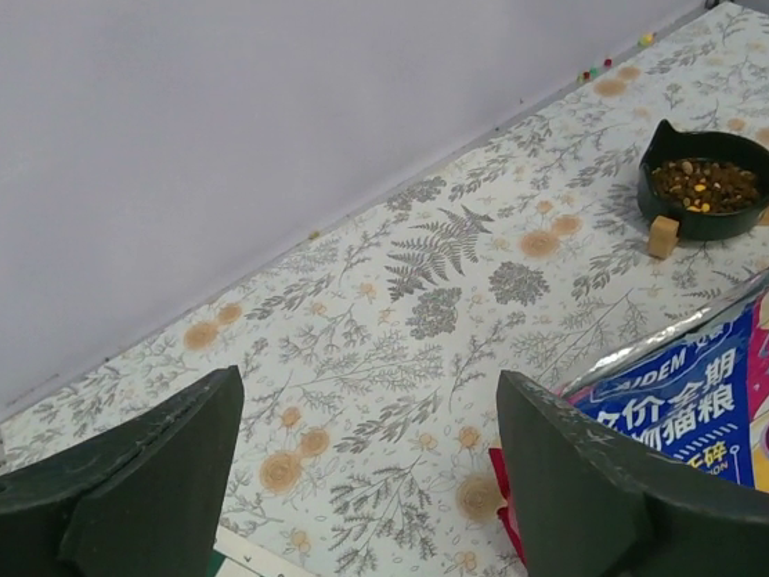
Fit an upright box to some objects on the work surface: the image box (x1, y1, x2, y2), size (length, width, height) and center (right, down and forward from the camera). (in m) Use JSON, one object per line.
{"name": "small wooden block", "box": [647, 216, 679, 259], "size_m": [0.024, 0.015, 0.045], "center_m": [0.275, -0.045, 0.593]}

